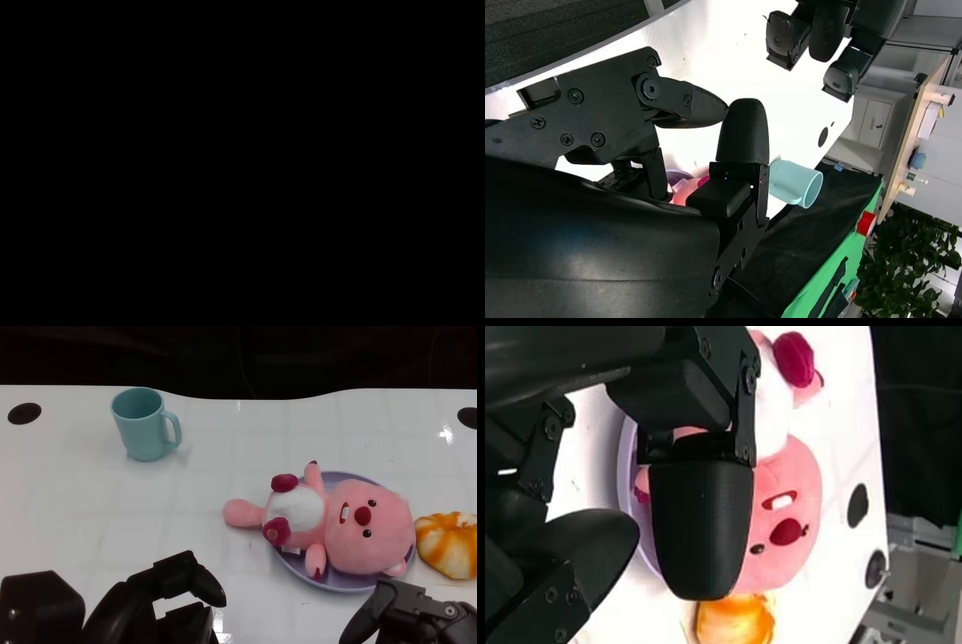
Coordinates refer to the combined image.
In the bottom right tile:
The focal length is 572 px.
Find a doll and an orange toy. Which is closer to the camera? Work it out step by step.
Doll: at (783, 503), depth ~ 35.7 cm
Orange toy: at (733, 627), depth ~ 47.8 cm
Depths: 35.7 < 47.8
Closer: doll
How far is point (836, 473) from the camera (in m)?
0.662
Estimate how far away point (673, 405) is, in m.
0.128
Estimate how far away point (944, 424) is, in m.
0.956
